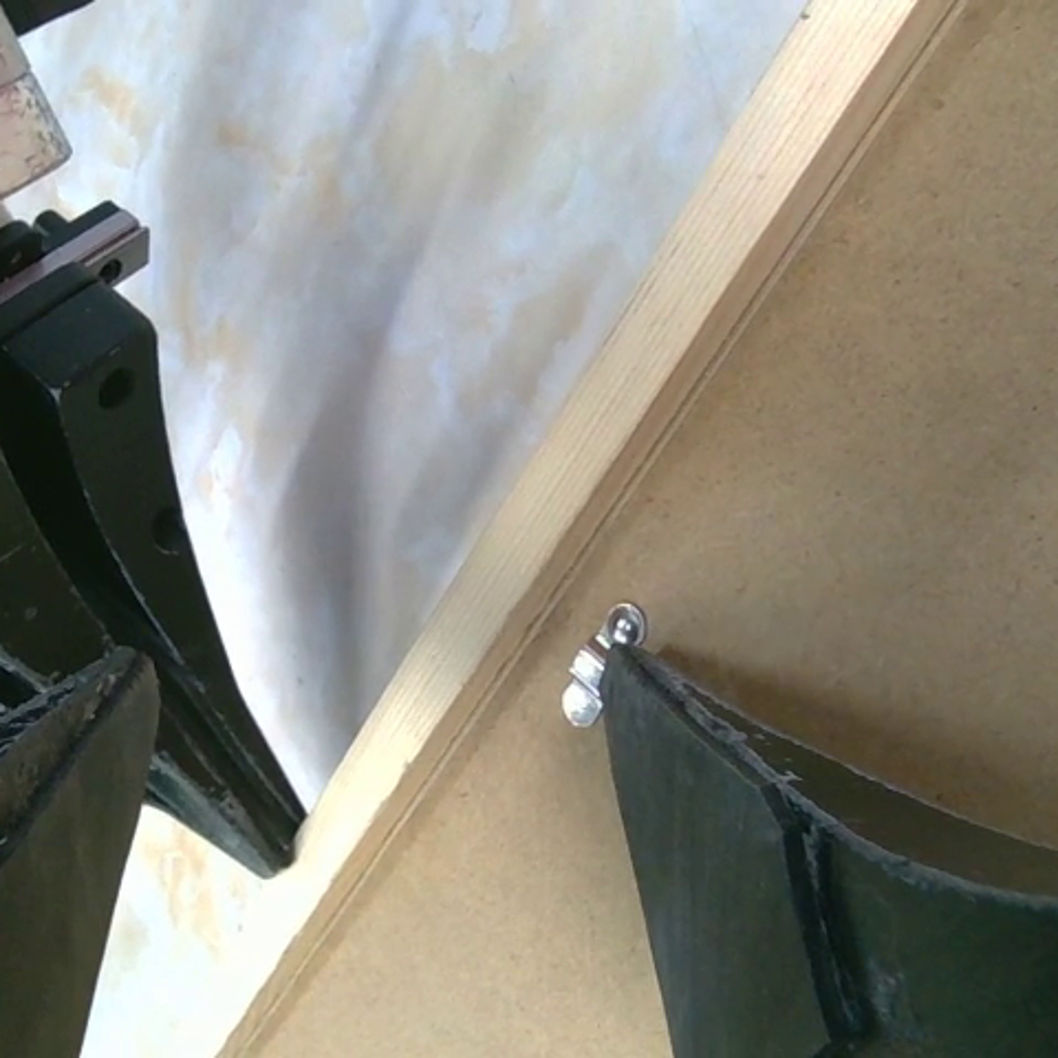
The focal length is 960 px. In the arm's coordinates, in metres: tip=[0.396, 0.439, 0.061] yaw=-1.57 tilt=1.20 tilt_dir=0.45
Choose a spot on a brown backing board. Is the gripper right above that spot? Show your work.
Brown backing board: at (973, 530)
Spot straight below the gripper: (503, 666)
Gap right in the picture ~ 0.075 m
Gap up in the picture ~ 0.017 m
Picture right, in the arm's axes = (cos(yaw), sin(yaw)) = (cos(-1.57), sin(-1.57)) = (0.001, -1.000)
Picture up, in the arm's axes = (-sin(yaw), cos(yaw)) = (1.000, 0.001)
Move = gap right * picture right + gap up * picture up = 0.075 * (0.001, -1.000) + 0.017 * (1.000, 0.001) = (0.017, -0.075) m
Goal = tip + move = (0.396, 0.439) + (0.017, -0.075) = (0.413, 0.364) m
Length of the move = sqrt(0.017**2 + (-0.075)**2) = 0.077 m
Lined up (within 0.02 m)? 0.077 >= 0.02, so no
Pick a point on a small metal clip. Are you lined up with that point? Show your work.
Small metal clip: at (622, 629)
Spot straight below the gripper: (503, 666)
Gap right in the picture ~ 0.022 m
Gap up in the picture ~ 0.006 m
Picture right, in the arm's axes = (cos(yaw), sin(yaw)) = (cos(-1.57), sin(-1.57)) = (0.001, -1.000)
Picture up, in the arm's axes = (-sin(yaw), cos(yaw)) = (1.000, 0.001)
Move = gap right * picture right + gap up * picture up = 0.022 * (0.001, -1.000) + 0.006 * (1.000, 0.001) = (0.006, -0.022) m
Goal = tip + move = (0.396, 0.439) + (0.006, -0.022) = (0.402, 0.417) m
Length of the move = sqrt(0.006**2 + (-0.022)**2) = 0.023 m
Lined up (within 0.02 m)? 0.023 >= 0.02, so no
